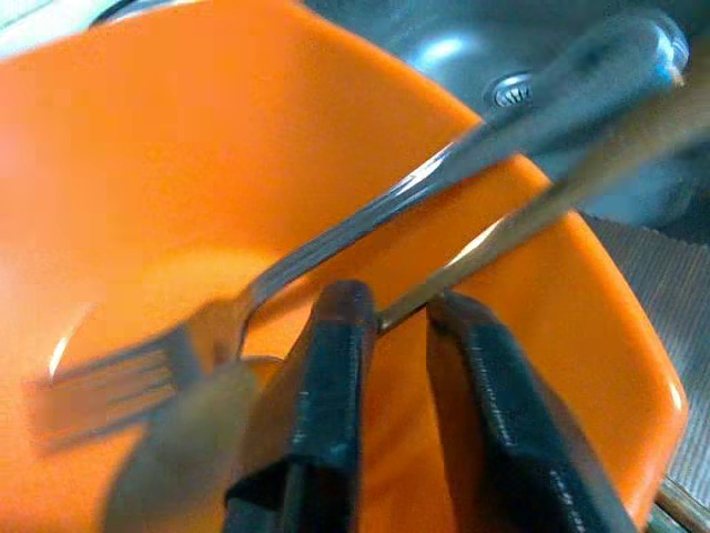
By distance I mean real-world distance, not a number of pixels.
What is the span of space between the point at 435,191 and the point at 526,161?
0.024 m

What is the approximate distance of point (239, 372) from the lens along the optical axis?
132mm

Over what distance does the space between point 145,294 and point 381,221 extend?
0.092 metres

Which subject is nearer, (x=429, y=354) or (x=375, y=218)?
(x=429, y=354)

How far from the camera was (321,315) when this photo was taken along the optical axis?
0.257 feet

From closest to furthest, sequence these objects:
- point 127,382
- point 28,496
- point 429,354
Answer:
1. point 429,354
2. point 28,496
3. point 127,382

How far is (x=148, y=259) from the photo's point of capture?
6.51 inches

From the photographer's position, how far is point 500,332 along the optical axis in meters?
0.075

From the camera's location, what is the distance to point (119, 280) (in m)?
0.163

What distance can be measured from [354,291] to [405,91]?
0.064m

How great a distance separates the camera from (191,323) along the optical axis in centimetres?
15.1

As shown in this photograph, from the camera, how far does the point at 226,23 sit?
0.470 feet

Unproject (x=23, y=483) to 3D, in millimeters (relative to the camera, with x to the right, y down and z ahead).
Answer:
(-91, 59, 122)

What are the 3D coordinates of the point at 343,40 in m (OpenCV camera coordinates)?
(-0.005, -0.067, 0.134)

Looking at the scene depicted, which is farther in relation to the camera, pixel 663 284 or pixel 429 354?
pixel 663 284

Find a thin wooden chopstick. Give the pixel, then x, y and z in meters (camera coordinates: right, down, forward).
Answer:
[533, 212], at (0.039, -0.012, 0.100)

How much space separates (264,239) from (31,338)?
81mm

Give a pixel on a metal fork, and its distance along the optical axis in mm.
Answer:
(334, 250), 131 mm

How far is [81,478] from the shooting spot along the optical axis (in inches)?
4.97
